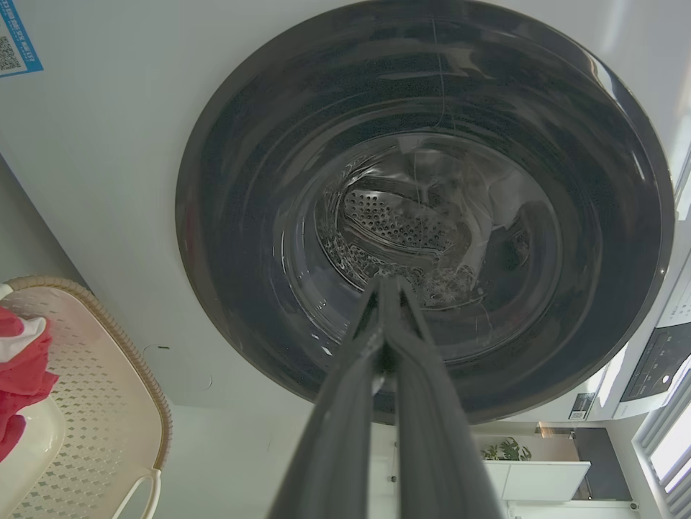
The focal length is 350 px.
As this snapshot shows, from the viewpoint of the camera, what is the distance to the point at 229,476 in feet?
2.80

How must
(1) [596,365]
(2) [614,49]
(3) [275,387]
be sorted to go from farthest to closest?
(3) [275,387] → (1) [596,365] → (2) [614,49]

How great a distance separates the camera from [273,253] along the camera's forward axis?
399 mm

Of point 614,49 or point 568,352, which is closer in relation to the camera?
point 614,49

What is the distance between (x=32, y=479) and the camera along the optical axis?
0.44 metres

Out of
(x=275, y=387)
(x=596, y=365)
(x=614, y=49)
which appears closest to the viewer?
(x=614, y=49)

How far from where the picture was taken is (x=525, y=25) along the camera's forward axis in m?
0.24

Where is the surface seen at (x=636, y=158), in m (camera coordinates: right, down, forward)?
(0.226, -0.080, 0.249)

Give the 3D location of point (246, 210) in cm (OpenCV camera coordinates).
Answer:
(-9.7, -4.9, 36.3)

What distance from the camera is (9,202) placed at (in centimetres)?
44.5

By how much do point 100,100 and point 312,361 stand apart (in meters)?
0.36

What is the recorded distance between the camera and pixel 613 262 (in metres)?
0.29

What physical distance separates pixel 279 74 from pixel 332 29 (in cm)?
5.4

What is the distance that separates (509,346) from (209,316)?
0.36 metres

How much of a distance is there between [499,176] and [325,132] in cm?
16.8

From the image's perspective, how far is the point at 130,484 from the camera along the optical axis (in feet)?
1.48

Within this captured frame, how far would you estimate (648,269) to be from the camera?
0.28 m

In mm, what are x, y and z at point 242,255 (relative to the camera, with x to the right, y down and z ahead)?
(-108, -4, 388)

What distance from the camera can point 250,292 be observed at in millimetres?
410

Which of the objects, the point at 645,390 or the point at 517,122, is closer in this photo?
the point at 517,122

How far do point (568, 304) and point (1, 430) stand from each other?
0.58m

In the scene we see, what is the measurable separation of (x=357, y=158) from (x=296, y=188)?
0.07 m

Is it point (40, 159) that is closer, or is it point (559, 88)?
point (559, 88)
